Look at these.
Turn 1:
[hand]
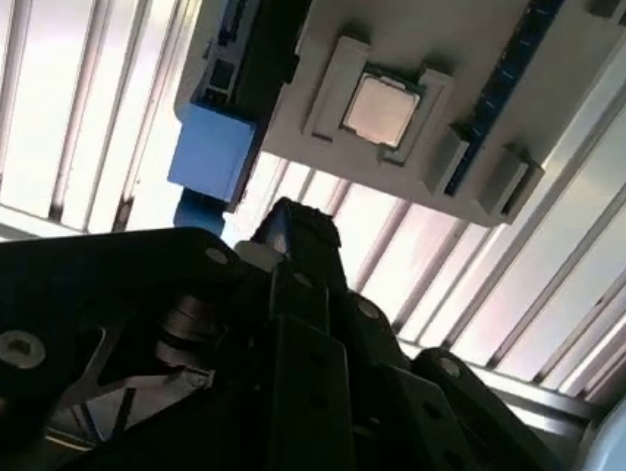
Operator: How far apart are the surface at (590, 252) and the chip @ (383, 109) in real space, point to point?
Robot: 17.6 centimetres
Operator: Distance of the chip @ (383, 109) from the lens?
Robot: 31.9 centimetres
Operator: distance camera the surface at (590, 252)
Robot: 39.1 centimetres
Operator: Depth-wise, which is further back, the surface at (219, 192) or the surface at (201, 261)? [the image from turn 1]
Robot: the surface at (219, 192)
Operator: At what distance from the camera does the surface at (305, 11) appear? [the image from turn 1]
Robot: 16.4 centimetres
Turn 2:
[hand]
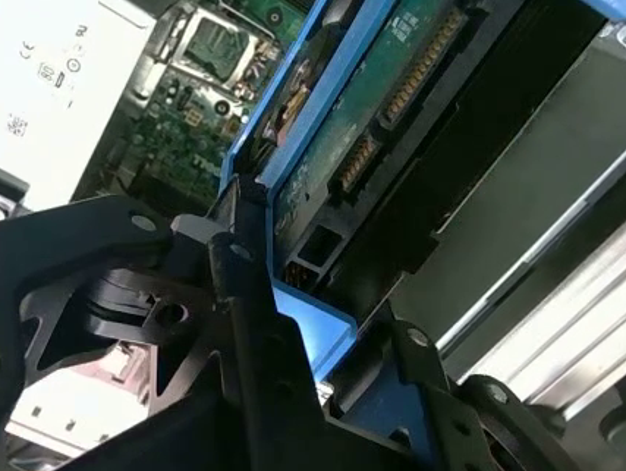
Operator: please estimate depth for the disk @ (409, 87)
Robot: 11.9 centimetres
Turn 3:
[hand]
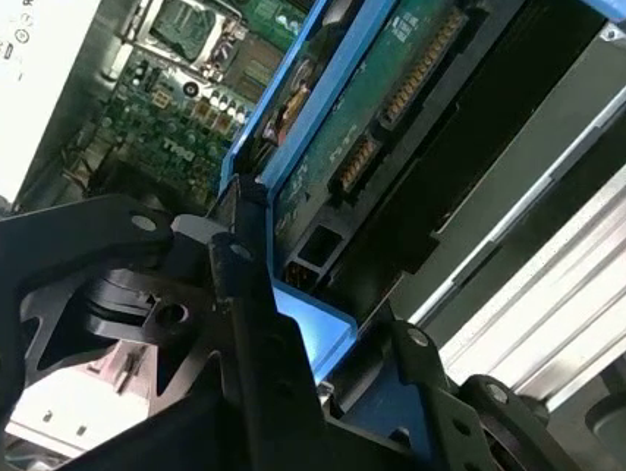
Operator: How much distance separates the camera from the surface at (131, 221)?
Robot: 10.5 centimetres
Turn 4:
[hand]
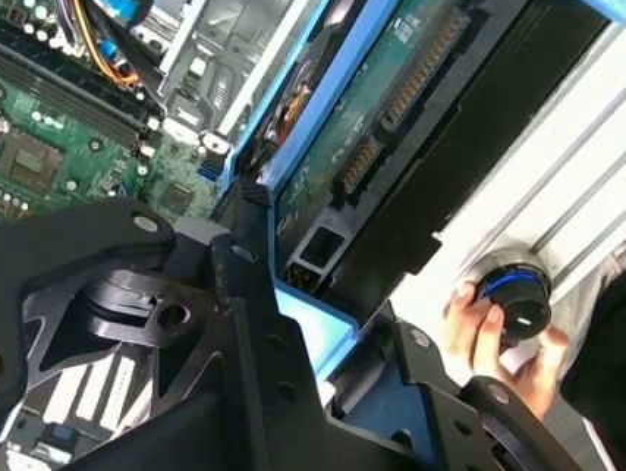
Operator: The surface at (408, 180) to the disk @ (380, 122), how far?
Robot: 1.3 centimetres
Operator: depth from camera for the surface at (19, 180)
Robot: 42.9 centimetres
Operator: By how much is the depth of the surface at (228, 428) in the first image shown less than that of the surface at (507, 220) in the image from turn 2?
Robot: 30.6 centimetres
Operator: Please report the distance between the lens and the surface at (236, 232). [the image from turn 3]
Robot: 13.0 centimetres
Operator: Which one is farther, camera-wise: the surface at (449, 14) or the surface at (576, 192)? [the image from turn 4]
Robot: the surface at (576, 192)
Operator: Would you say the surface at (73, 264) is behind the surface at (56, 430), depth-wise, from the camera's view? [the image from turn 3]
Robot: no
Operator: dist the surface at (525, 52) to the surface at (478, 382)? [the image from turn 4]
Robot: 6.5 centimetres
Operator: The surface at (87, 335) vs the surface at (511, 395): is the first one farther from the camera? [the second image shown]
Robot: no
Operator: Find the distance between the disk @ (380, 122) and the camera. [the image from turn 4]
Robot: 11.7 centimetres
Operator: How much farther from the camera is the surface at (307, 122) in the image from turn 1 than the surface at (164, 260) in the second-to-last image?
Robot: 21.0 centimetres
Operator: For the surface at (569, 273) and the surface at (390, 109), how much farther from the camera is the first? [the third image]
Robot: 43.2 centimetres
